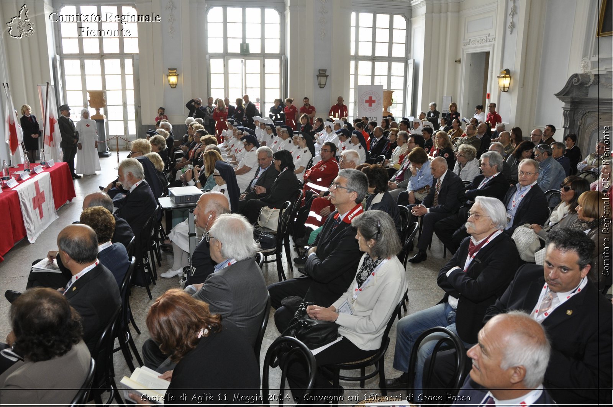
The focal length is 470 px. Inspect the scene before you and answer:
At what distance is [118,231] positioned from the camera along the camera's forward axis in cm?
391

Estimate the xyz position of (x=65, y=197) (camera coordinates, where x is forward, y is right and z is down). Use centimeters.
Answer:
(802, -413, -10)

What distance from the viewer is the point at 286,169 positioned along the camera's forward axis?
19.2 feet

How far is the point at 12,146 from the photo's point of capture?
9258mm

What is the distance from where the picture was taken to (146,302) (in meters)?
4.43

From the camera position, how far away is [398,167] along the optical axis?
7.98m

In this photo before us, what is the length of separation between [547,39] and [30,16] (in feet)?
46.5

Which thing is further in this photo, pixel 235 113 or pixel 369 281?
pixel 235 113

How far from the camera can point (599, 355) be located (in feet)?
7.11

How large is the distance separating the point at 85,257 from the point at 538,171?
399cm

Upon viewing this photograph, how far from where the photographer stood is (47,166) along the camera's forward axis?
7562 millimetres

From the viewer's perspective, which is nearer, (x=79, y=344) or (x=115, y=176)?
(x=79, y=344)

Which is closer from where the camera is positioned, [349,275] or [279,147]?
[349,275]

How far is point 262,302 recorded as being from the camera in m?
2.55

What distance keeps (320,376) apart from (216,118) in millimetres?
12695

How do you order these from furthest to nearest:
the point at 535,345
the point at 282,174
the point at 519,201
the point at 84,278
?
the point at 282,174 > the point at 519,201 > the point at 84,278 > the point at 535,345

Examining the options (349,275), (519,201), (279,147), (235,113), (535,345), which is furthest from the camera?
(235,113)

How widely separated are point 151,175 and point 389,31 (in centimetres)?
1419

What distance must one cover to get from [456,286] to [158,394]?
182cm

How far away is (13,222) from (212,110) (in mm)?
9946

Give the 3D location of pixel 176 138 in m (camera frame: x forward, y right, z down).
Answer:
(15.87, -4.39, -2.22)

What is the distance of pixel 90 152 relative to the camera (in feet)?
36.9

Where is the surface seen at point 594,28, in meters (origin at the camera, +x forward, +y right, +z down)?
(9.61, 5.91, -3.60)
